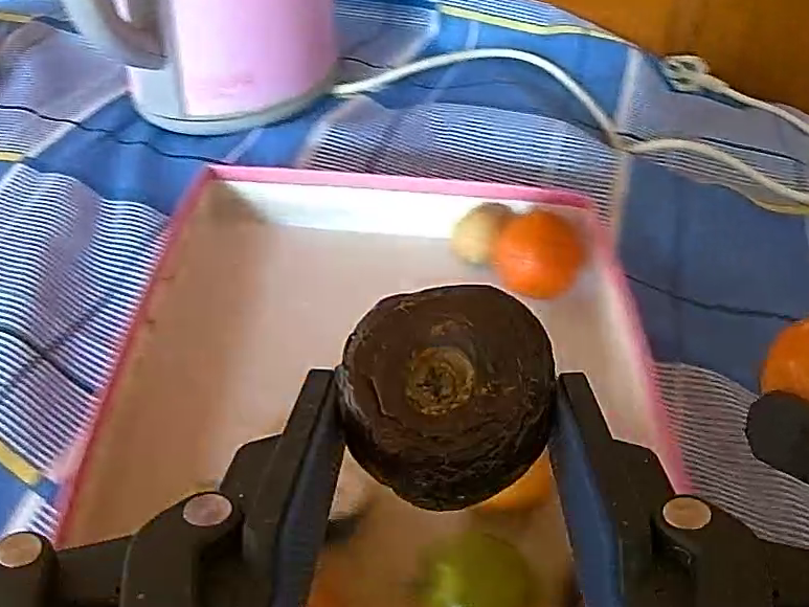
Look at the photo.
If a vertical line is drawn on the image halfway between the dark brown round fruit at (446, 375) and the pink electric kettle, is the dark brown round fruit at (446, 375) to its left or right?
right
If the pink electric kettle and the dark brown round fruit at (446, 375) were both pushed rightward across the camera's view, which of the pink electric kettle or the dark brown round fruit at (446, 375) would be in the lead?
the dark brown round fruit
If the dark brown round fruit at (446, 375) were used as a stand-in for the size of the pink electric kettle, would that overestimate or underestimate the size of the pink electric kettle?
underestimate
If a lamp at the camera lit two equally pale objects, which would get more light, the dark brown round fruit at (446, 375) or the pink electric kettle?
the dark brown round fruit
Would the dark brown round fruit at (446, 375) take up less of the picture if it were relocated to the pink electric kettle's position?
yes
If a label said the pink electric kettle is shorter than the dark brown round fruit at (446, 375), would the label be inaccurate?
yes
